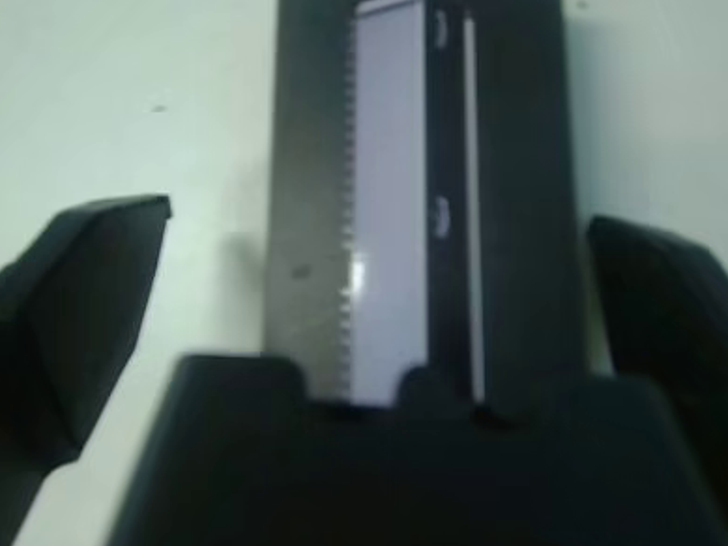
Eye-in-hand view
[request] Find the depth of the spot at pixel <577, 287>.
[reply] 99 mm.
[request] camera to the spot at pixel <94, 105> distance pls
[reply] 143 mm.
[request] Compared with the spot at pixel <324, 384>, is the spot at pixel <246, 217> closer to the camera?
[reply] No.
[request] Tell me the distance between the camera and the spot at pixel <624, 330>.
[reply] 102 mm.
[request] Relative to the spot at pixel <536, 474>, how far back does the spot at pixel <186, 201> sit?
[reply] 88 mm.
[request] Length of the straight line joining the spot at pixel <94, 105> and the spot at pixel <624, 330>?
[reply] 136 mm.
